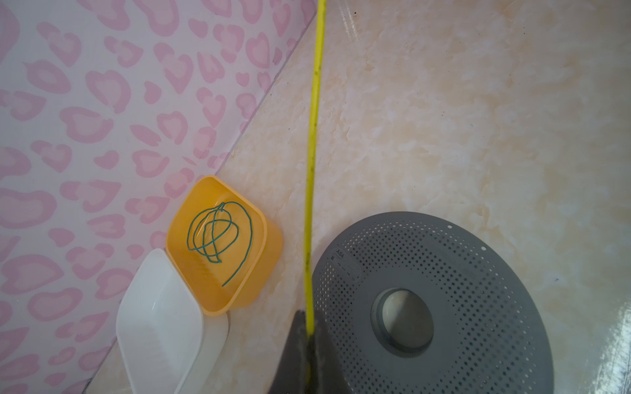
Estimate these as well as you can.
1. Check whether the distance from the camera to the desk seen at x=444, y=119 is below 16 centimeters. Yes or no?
No
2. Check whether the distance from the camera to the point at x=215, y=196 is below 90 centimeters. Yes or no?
Yes
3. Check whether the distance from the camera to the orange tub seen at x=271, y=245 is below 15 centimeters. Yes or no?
No
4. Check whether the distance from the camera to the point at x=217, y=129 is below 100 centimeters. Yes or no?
Yes
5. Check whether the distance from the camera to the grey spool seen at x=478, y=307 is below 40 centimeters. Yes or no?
Yes
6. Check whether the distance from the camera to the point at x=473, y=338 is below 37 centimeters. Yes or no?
Yes
